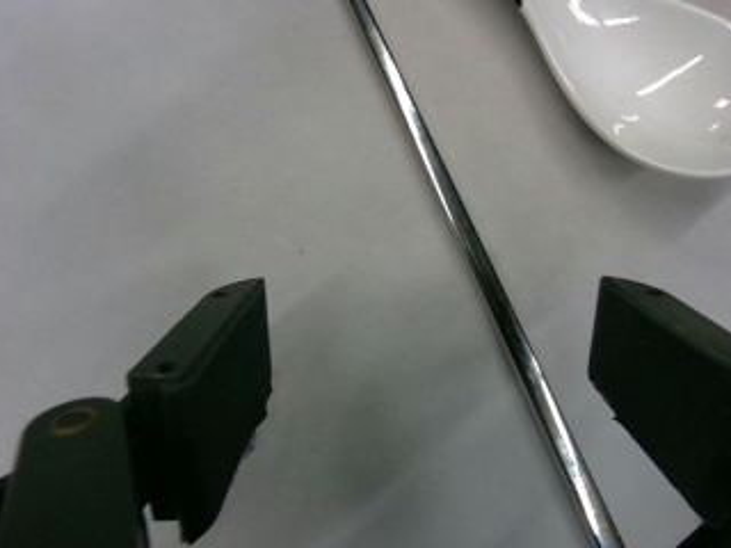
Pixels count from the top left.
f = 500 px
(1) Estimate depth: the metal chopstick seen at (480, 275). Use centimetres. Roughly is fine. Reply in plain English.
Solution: About 13 cm from the camera.
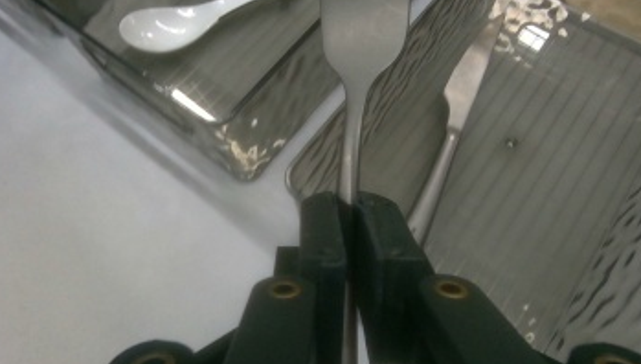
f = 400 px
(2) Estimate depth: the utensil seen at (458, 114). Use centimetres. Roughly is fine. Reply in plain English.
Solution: About 27 cm from the camera.
